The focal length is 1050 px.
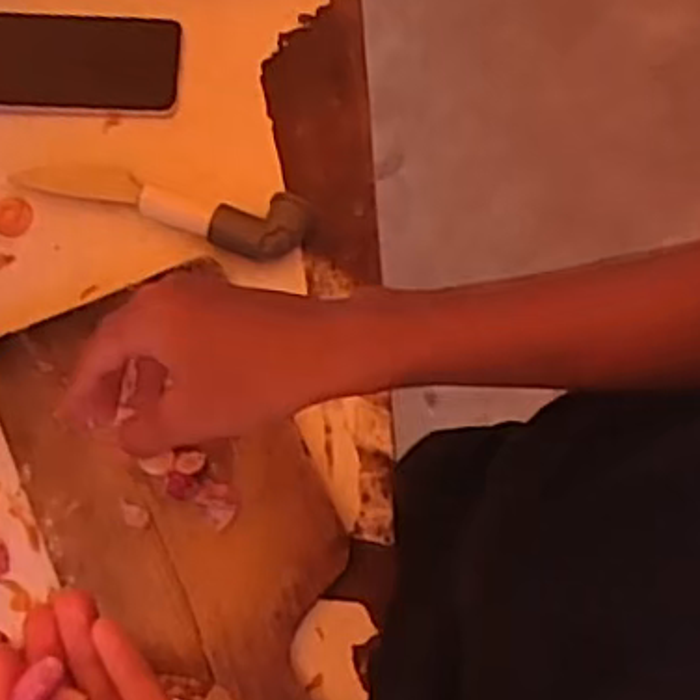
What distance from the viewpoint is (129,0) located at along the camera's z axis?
2.532 ft

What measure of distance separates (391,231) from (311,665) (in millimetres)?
976

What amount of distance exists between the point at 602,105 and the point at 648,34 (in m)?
0.188

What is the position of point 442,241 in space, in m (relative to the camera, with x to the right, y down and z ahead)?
(0.134, -0.157, 1.542)

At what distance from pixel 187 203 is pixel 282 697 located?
1.066 ft

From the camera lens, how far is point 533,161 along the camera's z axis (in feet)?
5.270

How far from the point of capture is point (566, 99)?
1.655 meters

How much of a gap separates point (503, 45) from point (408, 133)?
0.237 m

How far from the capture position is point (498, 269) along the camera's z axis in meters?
1.556

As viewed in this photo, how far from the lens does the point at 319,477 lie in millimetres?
652

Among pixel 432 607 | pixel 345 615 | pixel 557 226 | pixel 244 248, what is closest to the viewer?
pixel 432 607

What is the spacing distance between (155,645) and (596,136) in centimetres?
122.6

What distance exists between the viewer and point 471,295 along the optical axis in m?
0.433

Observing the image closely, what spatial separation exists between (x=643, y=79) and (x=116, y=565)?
4.364ft

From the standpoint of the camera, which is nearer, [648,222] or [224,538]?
[224,538]

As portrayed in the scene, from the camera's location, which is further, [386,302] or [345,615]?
[345,615]

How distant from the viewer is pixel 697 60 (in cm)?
166.8

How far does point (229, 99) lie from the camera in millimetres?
750

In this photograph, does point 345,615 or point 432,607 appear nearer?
point 432,607

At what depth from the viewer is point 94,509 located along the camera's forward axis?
0.632 metres

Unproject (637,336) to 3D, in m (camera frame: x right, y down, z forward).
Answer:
(0.117, -0.006, 0.428)

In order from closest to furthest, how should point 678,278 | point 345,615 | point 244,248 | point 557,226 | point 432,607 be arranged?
point 678,278 < point 432,607 < point 345,615 < point 244,248 < point 557,226

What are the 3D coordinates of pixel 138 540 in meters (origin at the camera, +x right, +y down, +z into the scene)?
(-0.127, 0.115, 0.627)
